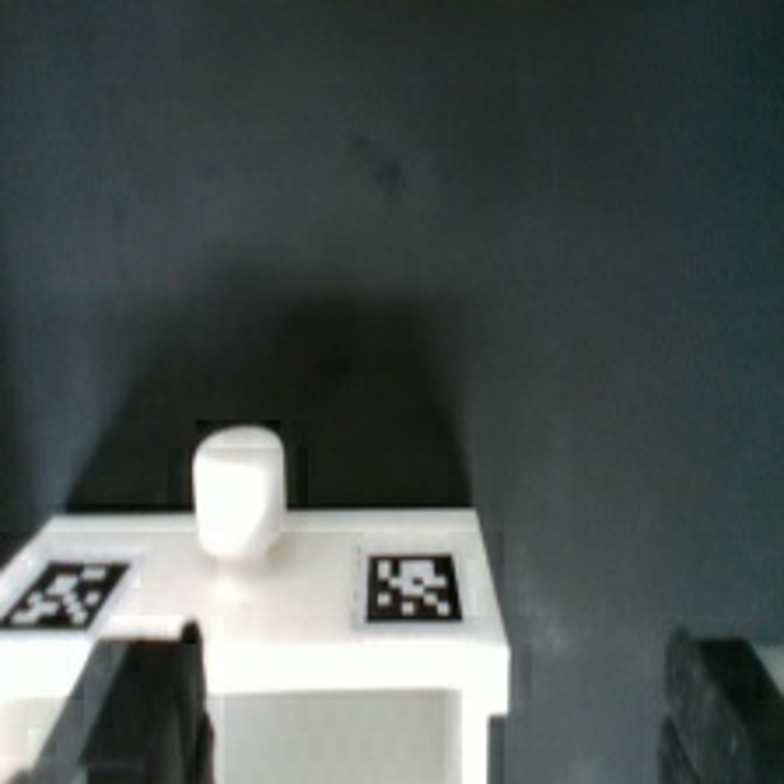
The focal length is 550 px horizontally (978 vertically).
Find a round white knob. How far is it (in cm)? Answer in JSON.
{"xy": [239, 470], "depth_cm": 11.7}
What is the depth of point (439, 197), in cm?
13.8
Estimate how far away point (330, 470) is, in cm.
14.8
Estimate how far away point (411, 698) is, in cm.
15.8
